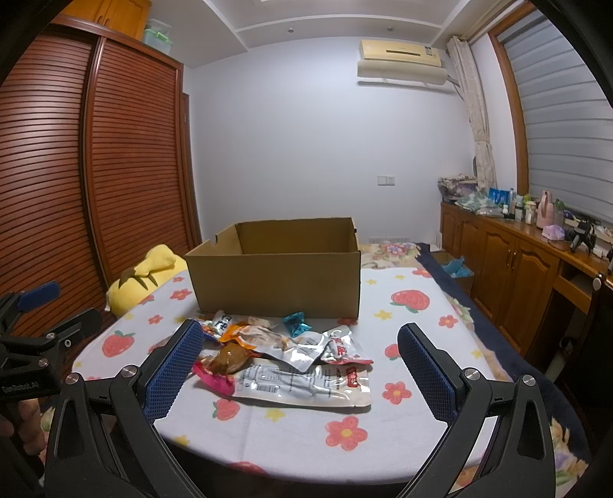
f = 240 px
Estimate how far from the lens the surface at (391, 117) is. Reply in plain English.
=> Its depth is about 1.84 m.
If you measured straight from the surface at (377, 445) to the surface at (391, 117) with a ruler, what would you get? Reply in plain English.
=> roughly 2.37 m
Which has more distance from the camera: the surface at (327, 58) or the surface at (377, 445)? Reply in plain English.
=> The surface at (327, 58), it's more distant.
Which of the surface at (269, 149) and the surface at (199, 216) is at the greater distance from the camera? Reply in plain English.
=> The farther one is the surface at (199, 216).
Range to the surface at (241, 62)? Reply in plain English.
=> I'd say 1.81 m.
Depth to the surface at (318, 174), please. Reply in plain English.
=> Close to 2.13 m.
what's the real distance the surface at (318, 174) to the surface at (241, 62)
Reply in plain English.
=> About 1.52 m, straight-line.
